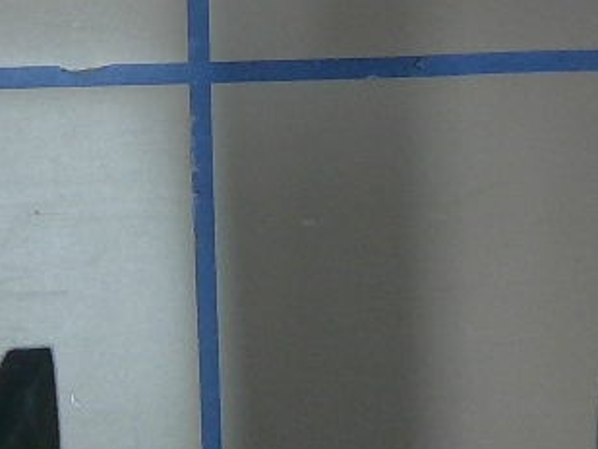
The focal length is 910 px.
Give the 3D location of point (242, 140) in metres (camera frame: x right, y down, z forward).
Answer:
(-0.026, -0.039, 0.421)

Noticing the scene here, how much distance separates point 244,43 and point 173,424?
194 millimetres

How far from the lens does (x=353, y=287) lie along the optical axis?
1.463 ft

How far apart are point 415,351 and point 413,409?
1.23 inches

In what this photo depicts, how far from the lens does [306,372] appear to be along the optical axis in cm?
45.7

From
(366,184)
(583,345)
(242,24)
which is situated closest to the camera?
(242,24)

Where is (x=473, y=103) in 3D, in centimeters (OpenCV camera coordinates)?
(8.1, -5.7, 42.3)

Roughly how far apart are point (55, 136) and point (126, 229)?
0.181 ft

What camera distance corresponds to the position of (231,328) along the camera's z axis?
44.8 cm

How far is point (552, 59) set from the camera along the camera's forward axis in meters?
0.42

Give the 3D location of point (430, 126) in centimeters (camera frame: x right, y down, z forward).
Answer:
(6.2, -4.6, 42.5)

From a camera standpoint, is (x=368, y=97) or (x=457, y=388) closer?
(x=368, y=97)

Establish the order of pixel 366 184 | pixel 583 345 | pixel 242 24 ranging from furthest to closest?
1. pixel 583 345
2. pixel 366 184
3. pixel 242 24

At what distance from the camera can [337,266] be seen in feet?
1.45

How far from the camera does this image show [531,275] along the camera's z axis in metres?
0.45

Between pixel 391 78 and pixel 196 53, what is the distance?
3.58 inches

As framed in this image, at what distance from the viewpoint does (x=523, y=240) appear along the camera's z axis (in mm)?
444

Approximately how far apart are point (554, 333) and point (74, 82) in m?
0.26

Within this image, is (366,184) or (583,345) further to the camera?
(583,345)

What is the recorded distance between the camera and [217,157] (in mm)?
422

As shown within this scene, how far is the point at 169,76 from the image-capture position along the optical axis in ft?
1.34

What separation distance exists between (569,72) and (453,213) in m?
0.09

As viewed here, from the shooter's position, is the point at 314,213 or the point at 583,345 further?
the point at 583,345
